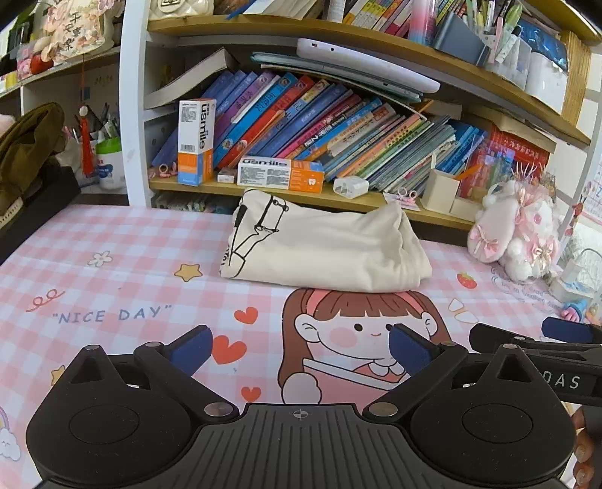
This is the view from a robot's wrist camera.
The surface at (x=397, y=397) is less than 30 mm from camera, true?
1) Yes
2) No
2
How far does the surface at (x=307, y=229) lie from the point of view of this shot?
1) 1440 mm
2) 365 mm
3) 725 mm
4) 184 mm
2
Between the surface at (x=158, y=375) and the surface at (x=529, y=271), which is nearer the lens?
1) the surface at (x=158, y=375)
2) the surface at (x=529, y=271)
1
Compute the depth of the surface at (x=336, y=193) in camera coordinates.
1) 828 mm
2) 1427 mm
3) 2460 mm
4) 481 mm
4
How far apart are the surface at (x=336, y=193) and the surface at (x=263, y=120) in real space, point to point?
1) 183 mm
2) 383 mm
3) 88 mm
1
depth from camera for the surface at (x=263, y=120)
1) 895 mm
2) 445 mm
2
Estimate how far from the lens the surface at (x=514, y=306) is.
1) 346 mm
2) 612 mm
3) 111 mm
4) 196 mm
1
